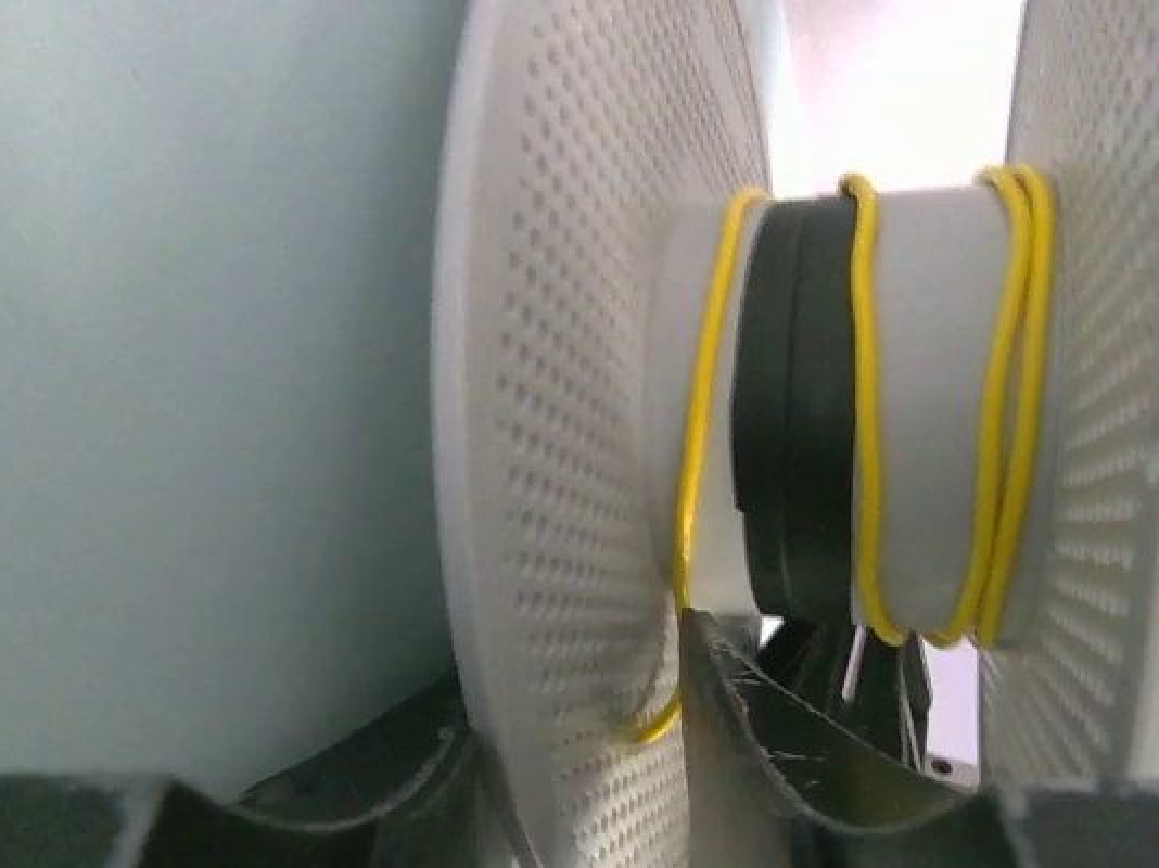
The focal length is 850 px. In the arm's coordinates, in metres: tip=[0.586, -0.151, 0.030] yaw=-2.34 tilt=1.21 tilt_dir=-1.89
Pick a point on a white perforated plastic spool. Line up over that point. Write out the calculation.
White perforated plastic spool: at (543, 146)
Going straight down, the gripper lands at: (600, 627)
Error right in the picture ≈ -0.007 m
Error up in the picture ≈ 0.078 m
Picture right, in the arm's axes = (cos(yaw), sin(yaw)) = (cos(-2.34), sin(-2.34)) = (-0.696, -0.718)
Picture up, in the arm's axes = (-sin(yaw), cos(yaw)) = (0.718, -0.696)
Move = error right × picture right + error up × picture up = -0.007 × (-0.696, -0.718) + 0.078 × (0.718, -0.696) = (0.061, -0.049) m
Goal = tip + move = (0.586, -0.151) + (0.061, -0.049) = (0.647, -0.200) m
Distance to move = √(0.061² + (-0.049)²) = 0.078 m
Lined up before moving (within 0.02 m)? 0.078 ≥ 0.02, so no
